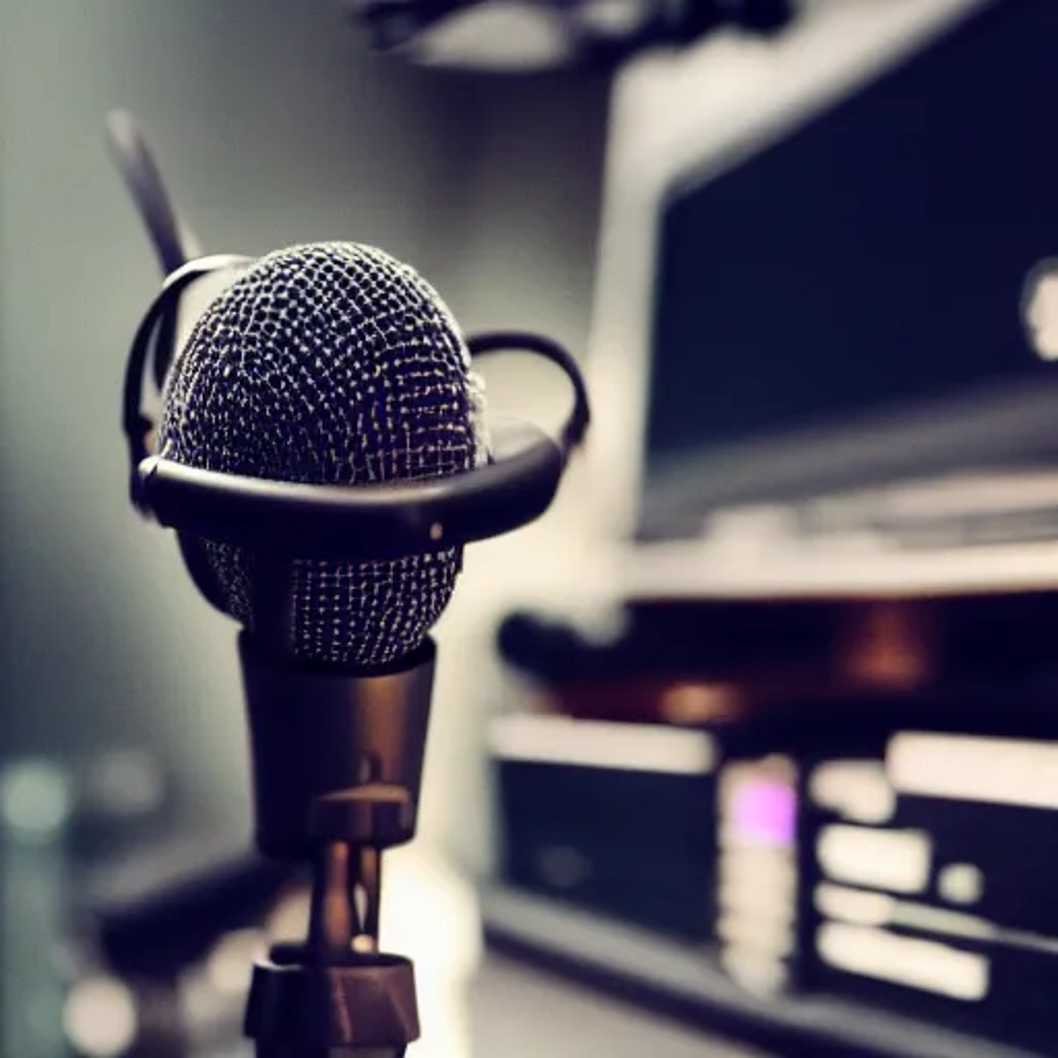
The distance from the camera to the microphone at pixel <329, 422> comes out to 30.8 centimetres.
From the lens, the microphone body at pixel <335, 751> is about 32.7 centimetres away.
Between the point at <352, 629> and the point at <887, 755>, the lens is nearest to the point at <352, 629>.
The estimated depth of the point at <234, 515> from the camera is 29.7 centimetres.
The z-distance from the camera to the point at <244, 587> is 32.4 centimetres.
